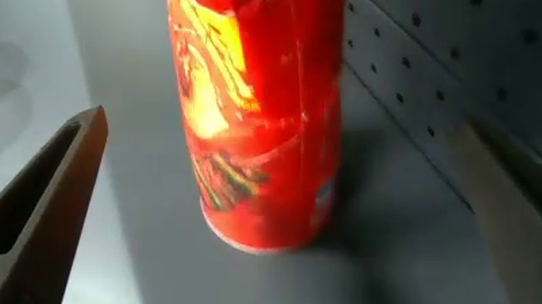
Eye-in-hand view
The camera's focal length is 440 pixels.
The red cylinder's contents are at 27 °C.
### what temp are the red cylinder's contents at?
27 °C

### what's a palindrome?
It's a word or phrase that reads the same forwards and backwards.

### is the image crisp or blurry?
Blurry and soft

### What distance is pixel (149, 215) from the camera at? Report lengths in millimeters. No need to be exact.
~232mm

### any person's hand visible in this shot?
No, there's no hand in view.

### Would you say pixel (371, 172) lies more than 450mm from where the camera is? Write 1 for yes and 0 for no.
0

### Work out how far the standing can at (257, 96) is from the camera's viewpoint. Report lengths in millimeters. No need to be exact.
~132mm

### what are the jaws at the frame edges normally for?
Gripping and holding objects

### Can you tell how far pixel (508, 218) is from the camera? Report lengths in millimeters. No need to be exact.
~97mm

